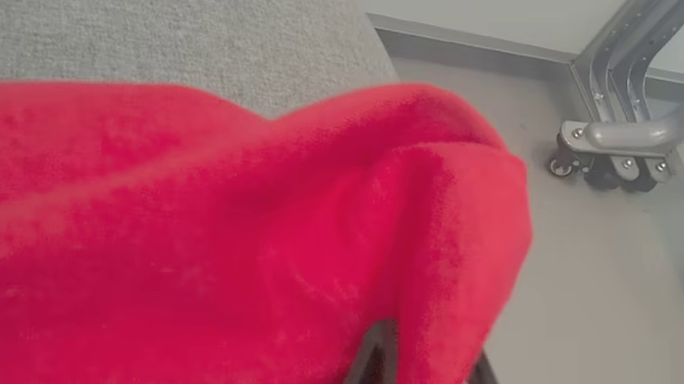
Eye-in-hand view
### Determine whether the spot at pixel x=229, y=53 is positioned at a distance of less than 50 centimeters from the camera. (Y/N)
Y

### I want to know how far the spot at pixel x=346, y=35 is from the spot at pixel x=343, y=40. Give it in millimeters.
Close to 4 millimeters.

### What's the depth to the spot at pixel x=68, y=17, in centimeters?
It's about 21.6 centimeters away.

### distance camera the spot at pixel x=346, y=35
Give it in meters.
That's 0.268 meters.

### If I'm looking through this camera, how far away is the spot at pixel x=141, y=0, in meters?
0.233 meters.

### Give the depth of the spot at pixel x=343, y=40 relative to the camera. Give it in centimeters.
I'd estimate 26.6 centimeters.

